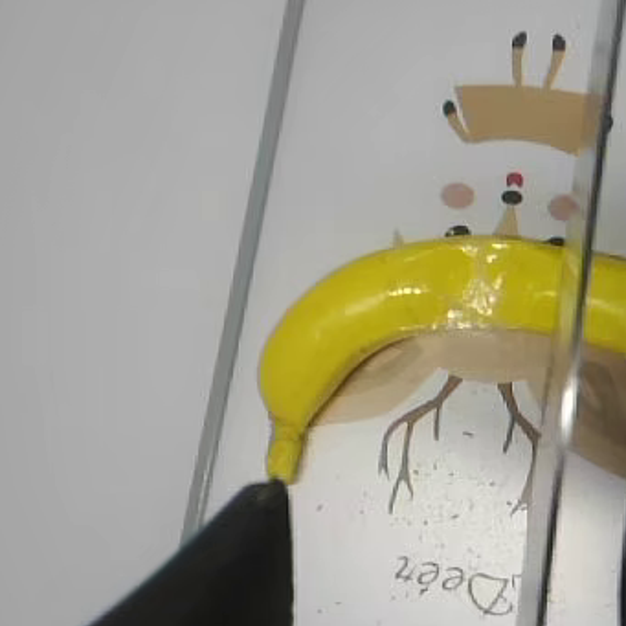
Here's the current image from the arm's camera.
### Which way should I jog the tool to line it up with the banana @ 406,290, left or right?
Left.

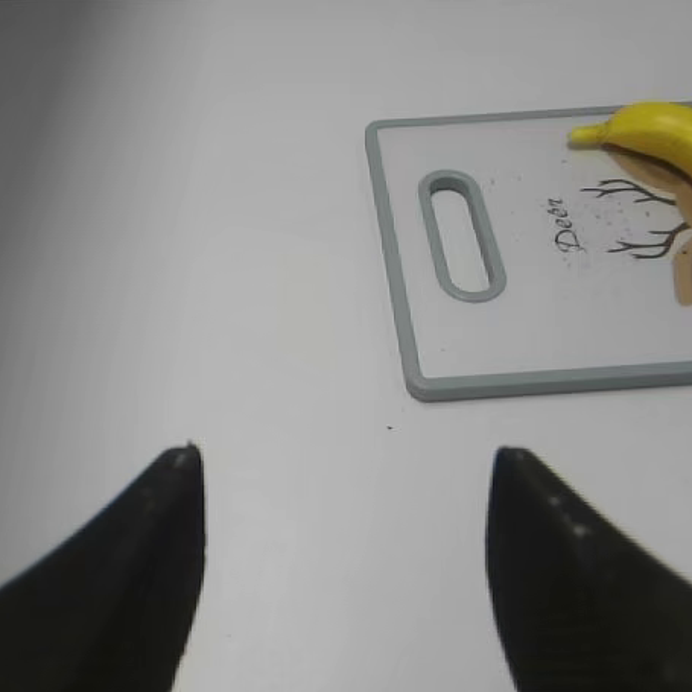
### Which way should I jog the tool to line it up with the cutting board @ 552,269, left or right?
Right.

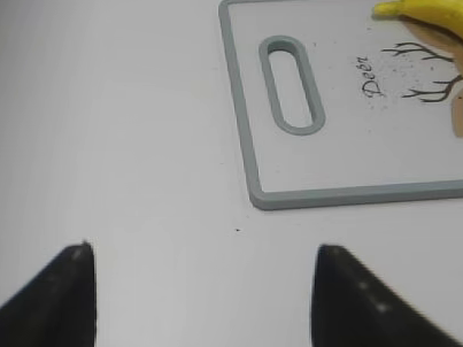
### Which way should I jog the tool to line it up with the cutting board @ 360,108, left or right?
Right.

